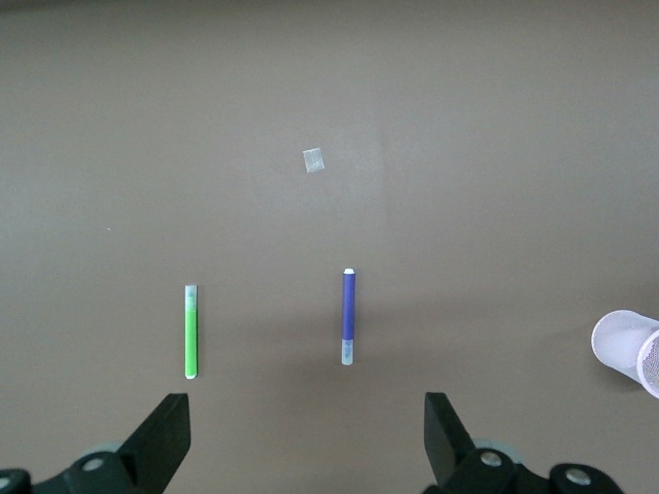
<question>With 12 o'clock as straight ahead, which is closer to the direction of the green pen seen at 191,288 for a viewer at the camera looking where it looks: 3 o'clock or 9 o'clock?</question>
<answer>9 o'clock</answer>
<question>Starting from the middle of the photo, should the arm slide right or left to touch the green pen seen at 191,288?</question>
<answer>left</answer>
